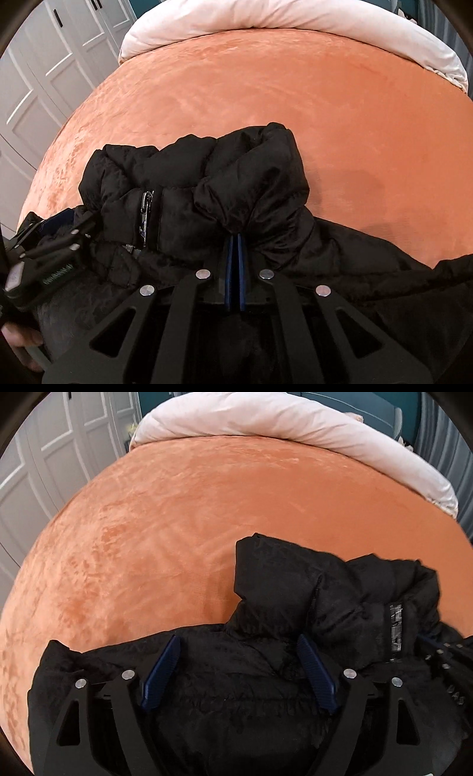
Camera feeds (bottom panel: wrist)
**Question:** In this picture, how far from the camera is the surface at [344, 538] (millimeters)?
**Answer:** It's 190mm away.

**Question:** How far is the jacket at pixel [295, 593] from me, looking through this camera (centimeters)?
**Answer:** Roughly 11.0cm from the viewpoint.

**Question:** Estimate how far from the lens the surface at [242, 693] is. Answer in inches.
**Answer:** 3.6in.

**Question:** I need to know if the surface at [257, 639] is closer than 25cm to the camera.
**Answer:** Yes.

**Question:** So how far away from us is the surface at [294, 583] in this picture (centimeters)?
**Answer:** 11.2cm or so.

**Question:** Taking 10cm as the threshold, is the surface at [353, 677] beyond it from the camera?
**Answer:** No.

